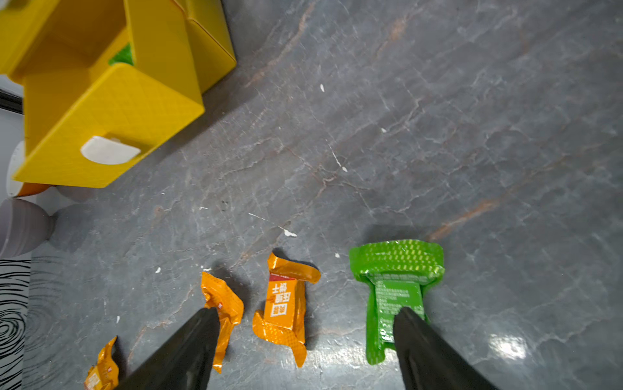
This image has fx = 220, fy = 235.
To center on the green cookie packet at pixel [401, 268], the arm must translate right.
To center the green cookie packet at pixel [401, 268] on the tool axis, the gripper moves 7.1 cm to the right and 3.1 cm down.
